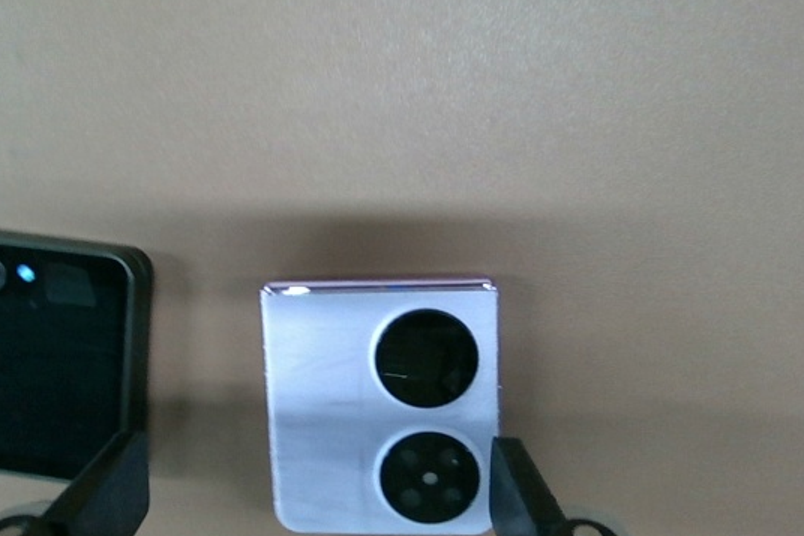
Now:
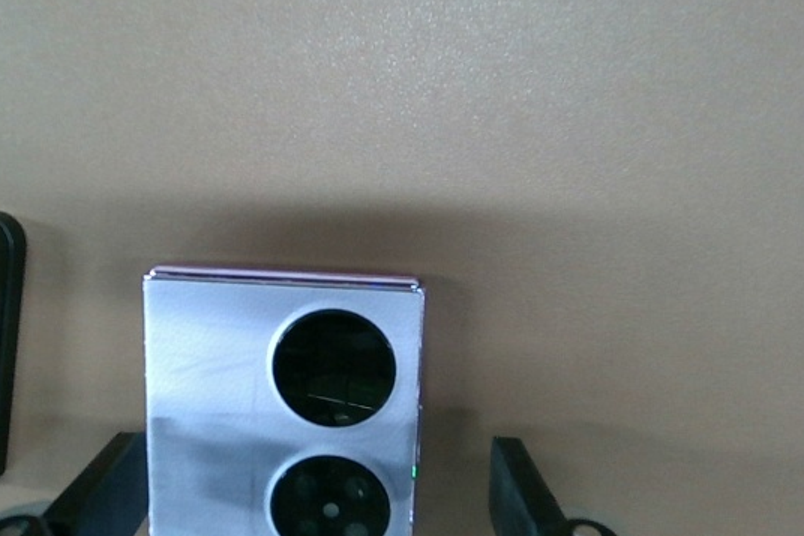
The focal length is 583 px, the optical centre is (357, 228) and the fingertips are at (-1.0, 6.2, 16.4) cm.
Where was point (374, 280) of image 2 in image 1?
[454, 282]
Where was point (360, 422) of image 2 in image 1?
[450, 402]
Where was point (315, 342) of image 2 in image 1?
[410, 338]
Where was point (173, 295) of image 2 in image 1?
[287, 306]
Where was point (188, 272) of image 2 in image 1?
[297, 286]
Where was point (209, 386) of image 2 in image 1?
[321, 380]
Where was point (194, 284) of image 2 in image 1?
[304, 296]
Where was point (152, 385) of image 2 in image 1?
[272, 382]
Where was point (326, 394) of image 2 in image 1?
[420, 380]
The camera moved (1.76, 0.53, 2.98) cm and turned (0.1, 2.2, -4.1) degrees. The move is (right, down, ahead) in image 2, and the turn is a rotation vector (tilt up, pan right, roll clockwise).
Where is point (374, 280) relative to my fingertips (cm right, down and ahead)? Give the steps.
Match in image 1: (454, 282)
Lens distortion: small
Without the rotation = (454, 282) rotated by (-0.1, -2.2, 4.1) degrees = (427, 289)
Parallax in x = 427 - 374 = 53 px
Pixels from centre = 427 - 357 = 70 px
Depth = (focal length * move right - pixels from centre * move ahead) / parallax = (583 * 1.76 - 70 * 2.98) / 53 = (1026.08 - 208.6) / 53 = 817.48 / 53 = 15.4 cm
Right of the camera = (x - centre x) * depth / focal length = (374 - 357) * 15.4 / 583 = 0.4 cm
Down from the camera = (y - centre y) * depth / focal length = (280 - 228) * 15.4 / 583 = 1.4 cm
From the fingertips = (right, down, depth) - fingertips = (0.4, 1.4, 15.4) - (-1.0, 6.2, 16.4) = (1.4, -4.8, -1.0) cm
Is that point where the fingertips would close? no
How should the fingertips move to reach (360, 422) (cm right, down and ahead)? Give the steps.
Match in image 1: (450, 402)
Lens distortion: small
Without the rotation = (450, 402) rotated by (-0.1, -2.2, 4.1) degrees = (415, 408)
Parallax in x = 415 - 360 = 55 px
Pixels from centre = 415 - 357 = 58 px
Depth = (focal length * move right - pixels from centre * move ahead) / parallax = (583 * 1.76 - 58 * 2.98) / 55 = (1026.08 - 172.84) / 55 = 853.24 / 55 = 15.5 cm
Right of the camera = (x - centre x) * depth / focal length = (360 - 357) * 15.5 / 583 = 0.1 cm
Down from the camera = (y - centre y) * depth / focal length = (422 - 228) * 15.5 / 583 = 5.2 cm
From the fingertips = (right, down, depth) - fingertips = (0.1, 5.2, 15.5) - (-1.0, 6.2, 16.4) = (1.1, -1.0, -0.9) cm
Is that point where the fingertips would close? maybe
